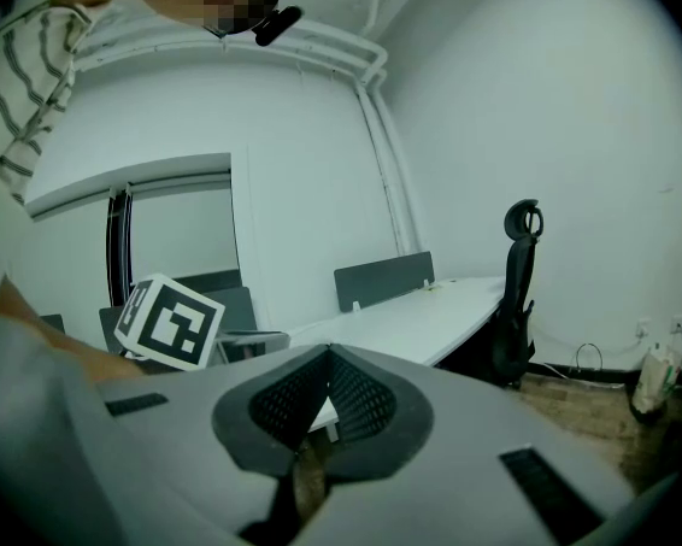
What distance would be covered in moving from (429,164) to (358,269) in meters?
1.067

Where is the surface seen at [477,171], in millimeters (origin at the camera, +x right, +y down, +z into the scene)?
(947, -668, 978)

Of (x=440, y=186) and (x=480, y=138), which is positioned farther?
(x=440, y=186)

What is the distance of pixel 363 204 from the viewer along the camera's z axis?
1208 millimetres

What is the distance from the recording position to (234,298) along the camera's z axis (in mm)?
744

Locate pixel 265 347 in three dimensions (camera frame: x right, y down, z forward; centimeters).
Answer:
(-8.2, 8.4, 18.7)

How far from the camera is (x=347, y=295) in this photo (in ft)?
3.212

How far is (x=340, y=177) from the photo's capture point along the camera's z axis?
1.138 meters

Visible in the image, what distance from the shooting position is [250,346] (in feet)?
0.576

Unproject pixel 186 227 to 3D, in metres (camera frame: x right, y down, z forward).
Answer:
(-0.914, -0.255, 0.852)

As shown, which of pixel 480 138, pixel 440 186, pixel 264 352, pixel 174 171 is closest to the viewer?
pixel 264 352

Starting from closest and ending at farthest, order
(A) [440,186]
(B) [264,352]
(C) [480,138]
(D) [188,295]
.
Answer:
1. (D) [188,295]
2. (B) [264,352]
3. (C) [480,138]
4. (A) [440,186]

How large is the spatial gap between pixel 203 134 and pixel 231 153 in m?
0.244

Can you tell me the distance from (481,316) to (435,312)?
0.194m

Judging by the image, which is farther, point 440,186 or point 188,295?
point 440,186

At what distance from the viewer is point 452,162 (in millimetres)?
1094

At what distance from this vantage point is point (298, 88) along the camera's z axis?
3.356ft

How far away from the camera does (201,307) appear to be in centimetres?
13.4

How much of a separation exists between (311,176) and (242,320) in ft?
2.982

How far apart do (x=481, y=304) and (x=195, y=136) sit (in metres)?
1.725

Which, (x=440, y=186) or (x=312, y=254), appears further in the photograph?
(x=440, y=186)

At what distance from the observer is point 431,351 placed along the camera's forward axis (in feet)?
1.511

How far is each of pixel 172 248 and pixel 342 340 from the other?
1.057 m
